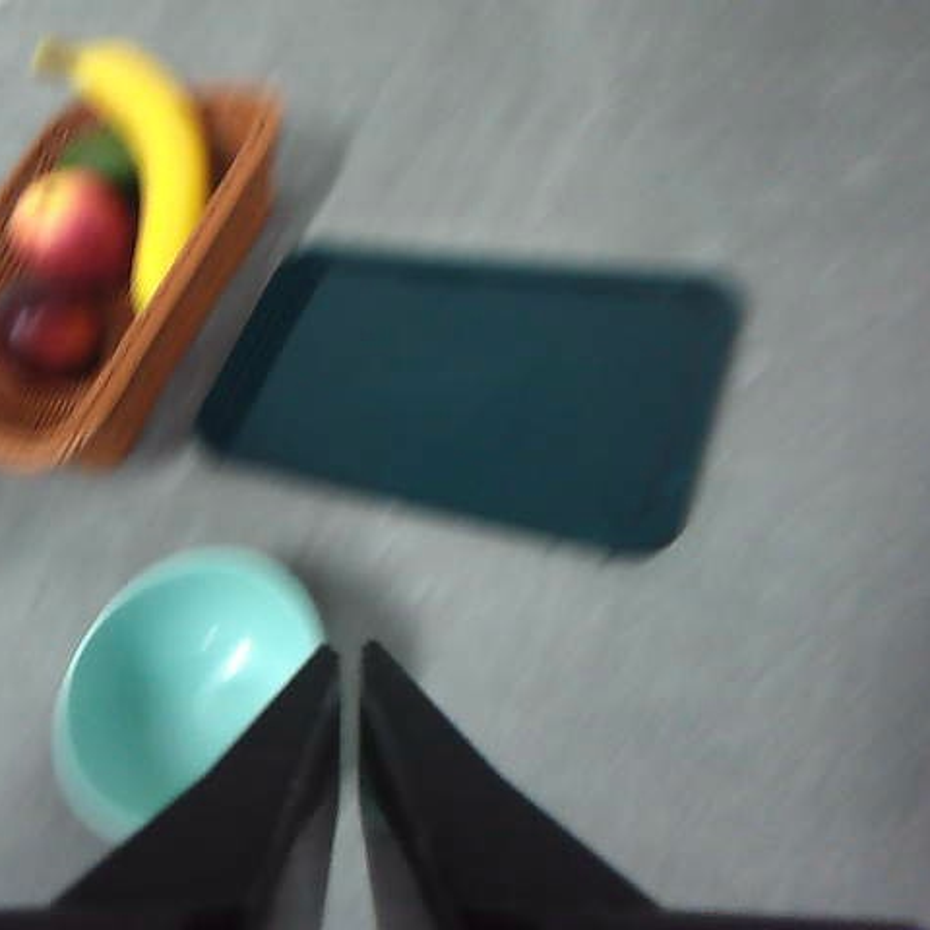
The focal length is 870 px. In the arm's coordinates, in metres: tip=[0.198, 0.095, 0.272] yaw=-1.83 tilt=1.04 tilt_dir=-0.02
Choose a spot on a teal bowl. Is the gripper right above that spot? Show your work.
Teal bowl: pixel (190, 679)
Going straight down, the gripper lands at: (603, 925)
Gap right in the picture ≈ -0.172 m
Gap up in the picture ≈ 0.110 m
Picture right, in the arm's axes = (cos(yaw), sin(yaw)) = (cos(-1.83), sin(-1.83)) = (-0.256, -0.967)
Picture up, in the arm's axes = (-sin(yaw), cos(yaw)) = (0.967, -0.256)
Move = gap right × picture right + gap up × picture up = -0.172 × (-0.256, -0.967) + 0.110 × (0.967, -0.256) = (0.150, 0.138) m
Target = tip + move = (0.198, 0.095) + (0.150, 0.138) = (0.348, 0.233) m
Distance to move = √(0.150² + 0.138²) = 0.204 m
Lined up (within 0.02 m)? 0.204 ≥ 0.02, so no
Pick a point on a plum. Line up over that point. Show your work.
Plum: pixel (55, 330)
Going straight down, the gripper lands at: (603, 925)
Gap right in the picture ≈ -0.256 m
Gap up in the picture ≈ 0.315 m
Picture right, in the arm's axes = (cos(yaw), sin(yaw)) = (cos(-1.83), sin(-1.83)) = (-0.256, -0.967)
Picture up, in the arm's axes = (-sin(yaw), cos(yaw)) = (0.967, -0.256)
Move = gap right × picture right + gap up × picture up = -0.256 × (-0.256, -0.967) + 0.315 × (0.967, -0.256) = (0.370, 0.167) m
Target = tip + move = (0.198, 0.095) + (0.370, 0.167) = (0.568, 0.262) m
Distance to move = √(0.370² + 0.167²) = 0.406 m
Lined up already (within 0.02 m)? 0.406 ≥ 0.02, so no
